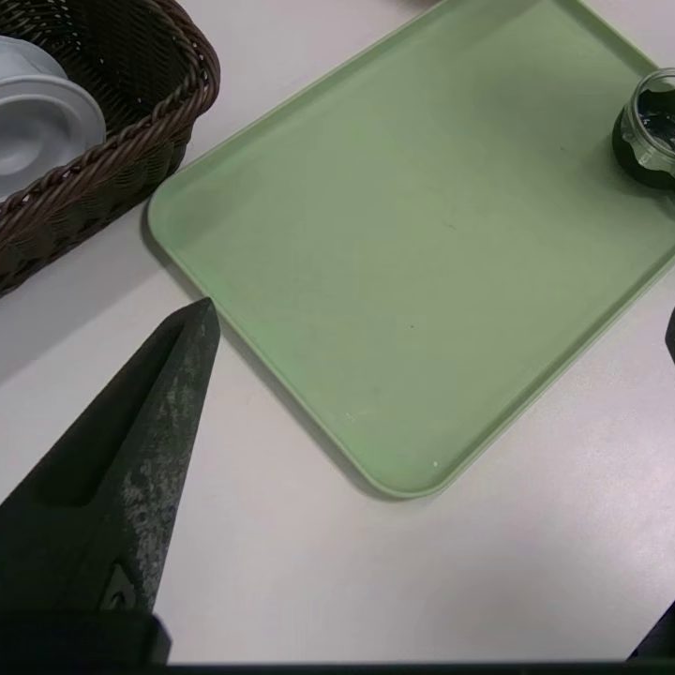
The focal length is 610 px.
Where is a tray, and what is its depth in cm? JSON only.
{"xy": [419, 240], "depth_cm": 41.5}
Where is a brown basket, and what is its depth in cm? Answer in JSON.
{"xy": [131, 50], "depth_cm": 37.8}
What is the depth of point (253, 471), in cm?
35.9
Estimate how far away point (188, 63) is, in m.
0.332
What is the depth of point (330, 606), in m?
0.338
